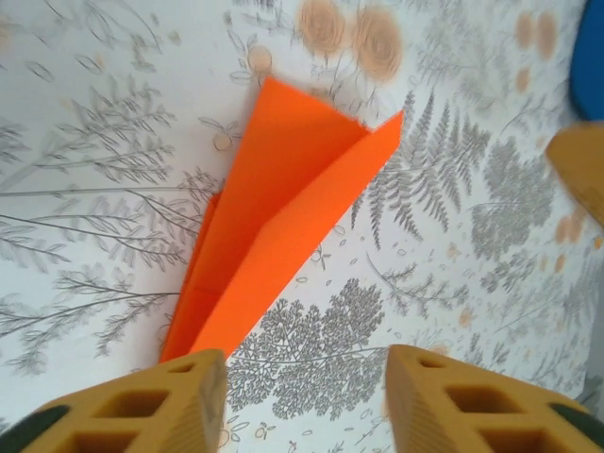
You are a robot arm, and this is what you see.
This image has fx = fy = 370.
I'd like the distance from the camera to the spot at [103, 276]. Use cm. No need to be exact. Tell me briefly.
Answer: The spot at [103, 276] sits about 15cm away.
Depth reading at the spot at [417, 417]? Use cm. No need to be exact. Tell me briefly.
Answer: Close to 7cm.
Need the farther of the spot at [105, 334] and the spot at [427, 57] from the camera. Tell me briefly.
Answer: The spot at [427, 57], it's more distant.
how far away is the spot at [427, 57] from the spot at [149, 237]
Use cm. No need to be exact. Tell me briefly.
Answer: roughly 20cm
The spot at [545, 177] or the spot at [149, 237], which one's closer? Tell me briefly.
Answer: The spot at [149, 237] is closer to the camera.
